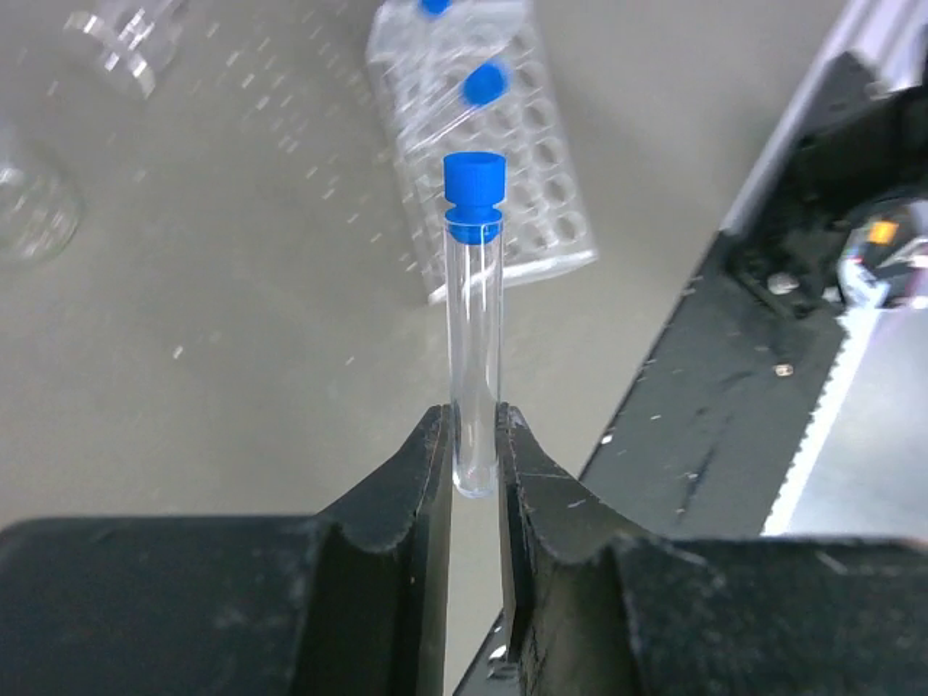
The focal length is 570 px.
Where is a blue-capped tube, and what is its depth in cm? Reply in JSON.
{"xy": [474, 174], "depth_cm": 10.9}
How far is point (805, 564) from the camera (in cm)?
3.2
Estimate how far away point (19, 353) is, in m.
0.222
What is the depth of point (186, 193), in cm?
24.8
